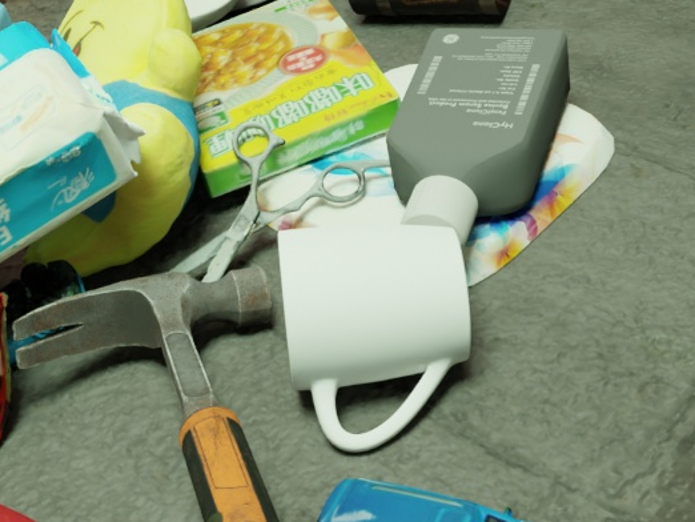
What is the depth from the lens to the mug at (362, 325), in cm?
60.9
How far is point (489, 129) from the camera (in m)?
0.678
